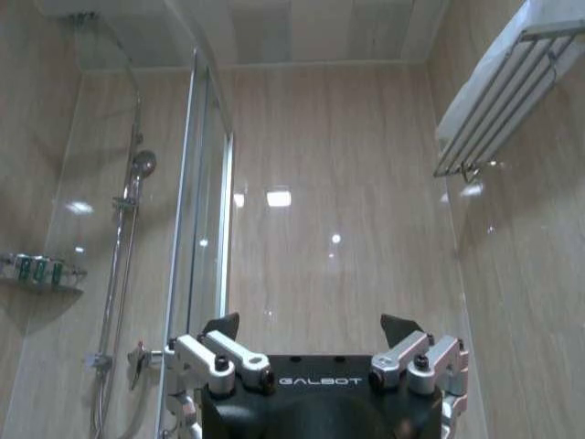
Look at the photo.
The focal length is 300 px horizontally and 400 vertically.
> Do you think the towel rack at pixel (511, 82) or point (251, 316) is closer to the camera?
the towel rack at pixel (511, 82)
